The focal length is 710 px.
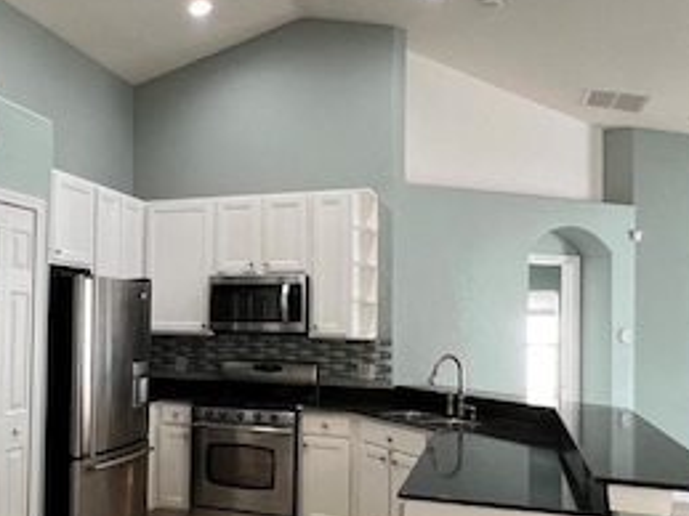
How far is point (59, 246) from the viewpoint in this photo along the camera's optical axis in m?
4.11

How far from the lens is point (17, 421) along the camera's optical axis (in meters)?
3.22

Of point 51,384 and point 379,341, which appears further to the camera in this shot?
point 379,341

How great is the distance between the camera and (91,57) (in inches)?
201

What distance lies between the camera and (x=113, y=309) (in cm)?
389

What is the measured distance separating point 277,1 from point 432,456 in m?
3.47

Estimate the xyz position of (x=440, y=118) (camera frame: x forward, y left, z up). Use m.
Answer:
(5.92, -0.69, 1.09)

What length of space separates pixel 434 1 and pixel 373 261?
1.74 m

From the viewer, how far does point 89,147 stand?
5.06 meters

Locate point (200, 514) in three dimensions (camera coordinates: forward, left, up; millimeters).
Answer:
(4748, 1025, -1799)

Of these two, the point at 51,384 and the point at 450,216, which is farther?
the point at 450,216

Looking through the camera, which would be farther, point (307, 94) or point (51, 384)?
point (307, 94)

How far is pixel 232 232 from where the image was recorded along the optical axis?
17.0ft

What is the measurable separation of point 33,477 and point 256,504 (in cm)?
175

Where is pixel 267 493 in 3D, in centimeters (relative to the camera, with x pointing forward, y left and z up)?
(467, 55, -159)

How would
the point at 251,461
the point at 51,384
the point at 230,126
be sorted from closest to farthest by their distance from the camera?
1. the point at 51,384
2. the point at 251,461
3. the point at 230,126

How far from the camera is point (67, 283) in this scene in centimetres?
366

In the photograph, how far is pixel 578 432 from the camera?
313 cm

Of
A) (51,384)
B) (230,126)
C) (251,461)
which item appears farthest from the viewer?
(230,126)

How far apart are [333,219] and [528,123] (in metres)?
2.15

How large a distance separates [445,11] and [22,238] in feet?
10.3

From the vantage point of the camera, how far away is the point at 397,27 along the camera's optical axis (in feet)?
17.7

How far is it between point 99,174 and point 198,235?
0.90 m
